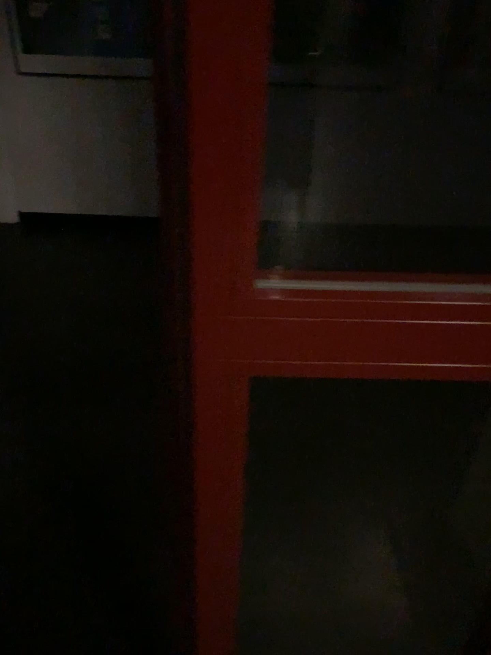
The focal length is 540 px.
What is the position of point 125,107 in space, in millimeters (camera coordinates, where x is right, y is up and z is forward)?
(-646, 1153, 2943)

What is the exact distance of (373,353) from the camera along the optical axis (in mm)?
534

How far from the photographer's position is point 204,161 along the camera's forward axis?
1.40 ft

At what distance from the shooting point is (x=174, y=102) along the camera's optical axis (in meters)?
0.44

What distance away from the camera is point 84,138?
9.96ft

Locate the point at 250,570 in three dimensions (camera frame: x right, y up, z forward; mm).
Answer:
(16, -671, 1458)

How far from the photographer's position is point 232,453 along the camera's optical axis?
1.98 ft

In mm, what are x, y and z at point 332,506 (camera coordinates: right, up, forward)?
(267, -565, 1650)

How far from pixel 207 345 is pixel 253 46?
262 millimetres

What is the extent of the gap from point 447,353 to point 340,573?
114cm

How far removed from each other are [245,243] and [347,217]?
9.66 feet

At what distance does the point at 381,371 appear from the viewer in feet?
1.79

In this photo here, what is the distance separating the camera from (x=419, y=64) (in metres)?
2.86

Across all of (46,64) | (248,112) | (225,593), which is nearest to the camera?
(248,112)

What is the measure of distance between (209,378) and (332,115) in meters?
2.77

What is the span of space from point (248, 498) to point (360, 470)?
1.26ft

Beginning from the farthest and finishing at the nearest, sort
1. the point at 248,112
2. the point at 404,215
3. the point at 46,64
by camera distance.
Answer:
the point at 404,215 → the point at 46,64 → the point at 248,112

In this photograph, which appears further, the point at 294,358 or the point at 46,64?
the point at 46,64

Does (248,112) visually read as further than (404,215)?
No

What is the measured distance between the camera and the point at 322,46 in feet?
9.17

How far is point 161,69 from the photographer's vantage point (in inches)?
18.0

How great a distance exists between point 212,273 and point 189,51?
177mm
